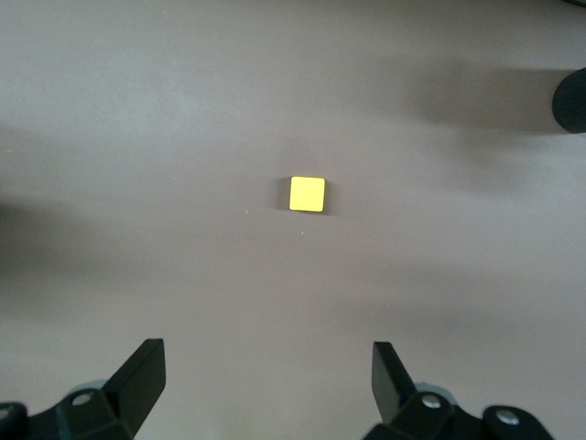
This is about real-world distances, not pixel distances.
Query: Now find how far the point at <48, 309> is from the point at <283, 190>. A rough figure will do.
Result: 47 cm
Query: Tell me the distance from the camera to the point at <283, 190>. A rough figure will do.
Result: 58 cm
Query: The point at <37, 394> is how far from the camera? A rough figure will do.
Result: 65 cm
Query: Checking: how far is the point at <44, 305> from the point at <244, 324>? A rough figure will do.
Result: 36 cm
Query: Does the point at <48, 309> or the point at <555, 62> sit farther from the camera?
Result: the point at <48, 309>
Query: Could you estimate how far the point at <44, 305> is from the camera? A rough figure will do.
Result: 62 cm
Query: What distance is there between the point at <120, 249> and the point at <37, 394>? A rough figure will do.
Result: 33 cm
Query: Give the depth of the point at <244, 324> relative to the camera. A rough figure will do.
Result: 61 cm
